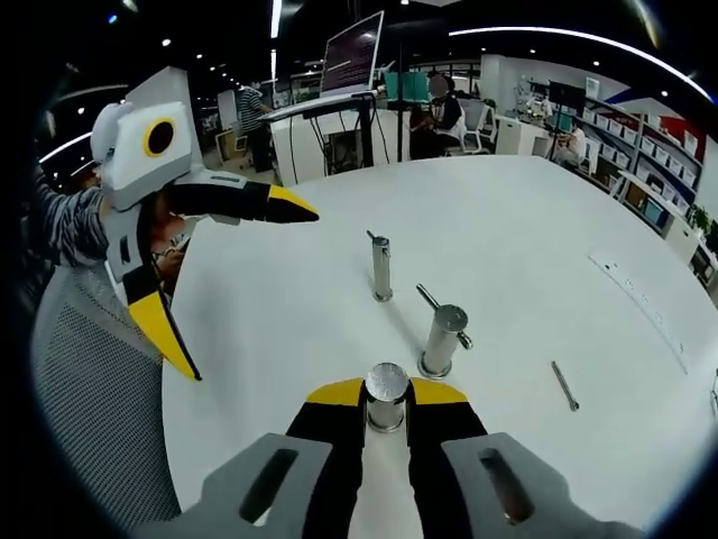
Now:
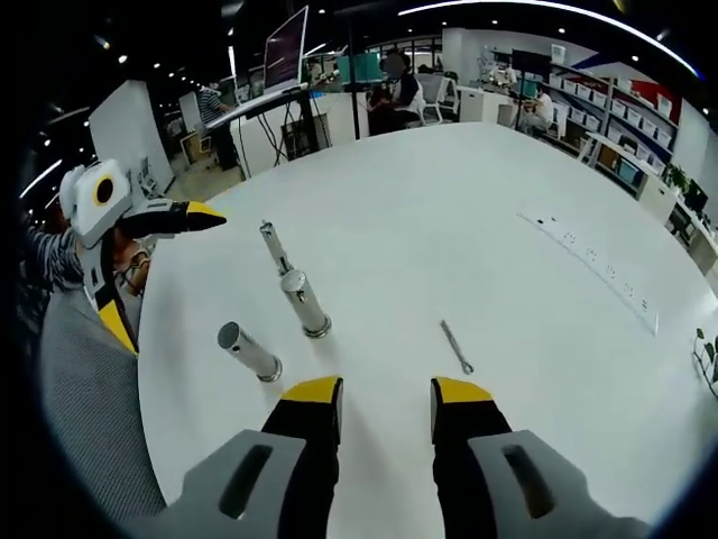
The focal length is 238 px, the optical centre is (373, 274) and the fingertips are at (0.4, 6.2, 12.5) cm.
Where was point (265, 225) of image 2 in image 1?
[377, 239]
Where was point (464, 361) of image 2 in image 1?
[571, 398]
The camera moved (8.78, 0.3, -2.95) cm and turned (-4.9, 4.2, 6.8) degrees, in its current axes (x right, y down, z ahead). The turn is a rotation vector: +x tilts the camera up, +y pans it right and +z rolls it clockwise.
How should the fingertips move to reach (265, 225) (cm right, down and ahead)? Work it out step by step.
Same point in image 1: (377, 239)
Lens distortion: too large to triangulate
Depth ≈ 20.7 cm
Right of the camera ≈ -10.3 cm
Down from the camera ≈ -4.7 cm
From the fingertips = (right, down, depth) − fingertips = (-10.3, -4.7, 20.7) − (0.4, 6.2, 12.5) = (-10.7, -10.9, 8.2) cm
Would the fingertips close on that exact spot? no
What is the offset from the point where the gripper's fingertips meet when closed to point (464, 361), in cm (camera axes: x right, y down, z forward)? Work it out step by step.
Same point in image 1: (571, 398)
Lens distortion: too large to triangulate
Depth ≈ 17.1 cm
Right of the camera ≈ 7.2 cm
Down from the camera ≈ 6.9 cm
From the fingertips = (right, down, depth) − fingertips = (7.2, 6.9, 17.1) − (0.4, 6.2, 12.5) = (6.8, 0.7, 4.6) cm
Would the fingertips close on that exact spot? no
